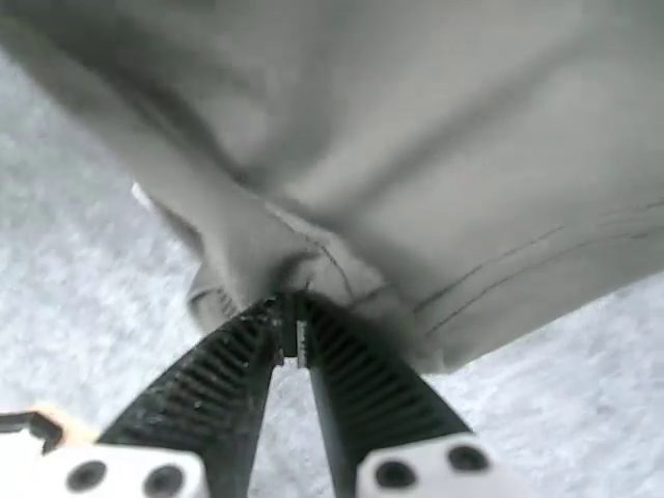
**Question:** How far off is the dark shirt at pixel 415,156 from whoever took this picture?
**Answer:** It's 5.0 inches away.

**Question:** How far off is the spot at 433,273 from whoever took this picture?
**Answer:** It's 5.6 inches away.

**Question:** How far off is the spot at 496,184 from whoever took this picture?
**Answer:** It's 5.1 inches away.

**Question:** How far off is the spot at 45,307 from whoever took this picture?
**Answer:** It's 6.4 inches away.

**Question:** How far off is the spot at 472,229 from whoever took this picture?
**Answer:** It's 5.3 inches away.

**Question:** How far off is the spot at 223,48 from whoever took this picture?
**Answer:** It's 4.6 inches away.

